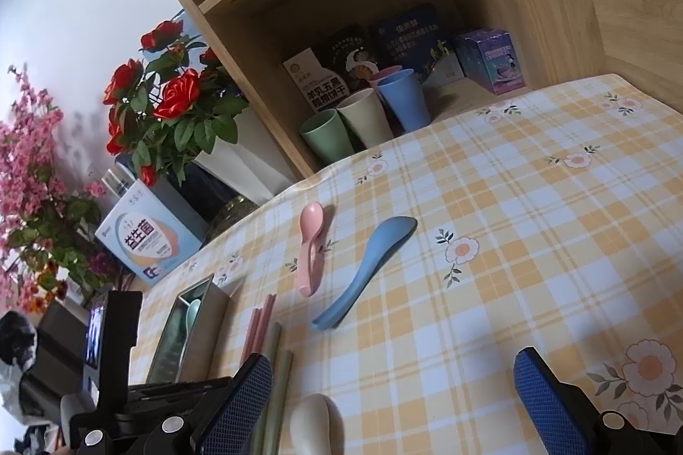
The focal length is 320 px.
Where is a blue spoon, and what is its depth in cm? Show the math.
Location: (393, 232)
Edges: (314, 328), (405, 216)
Size in the image = √((405 - 314)² + (328 - 216)²) = 144 px
Physical size ≈ 13.8 cm
Distance = focal length × physical size / size in the image = 320 × 13.8 / 144 = 30.7 cm
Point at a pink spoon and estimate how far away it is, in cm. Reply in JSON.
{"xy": [312, 220], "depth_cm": 39.9}
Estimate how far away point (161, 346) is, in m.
0.34
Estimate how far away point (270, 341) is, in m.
0.30
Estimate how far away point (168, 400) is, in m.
0.17
